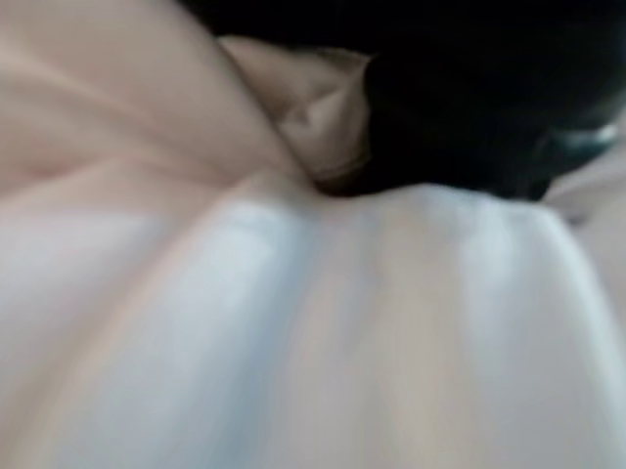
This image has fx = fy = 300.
### Looking at this photo, what's the depth of point <109, 99>?
Approximately 0.074 m

### How far away does point <605, 145> sit from the point where this was shot?
Approximately 0.065 m

### Estimate the real-world distance between point <67, 137> and point <55, 189>.
Approximately 0.015 m

### depth from camera for point <67, 137>
Approximately 0.072 m

### the camera and point <117, 399> less than 0.087 m apart? (yes/no)
Yes

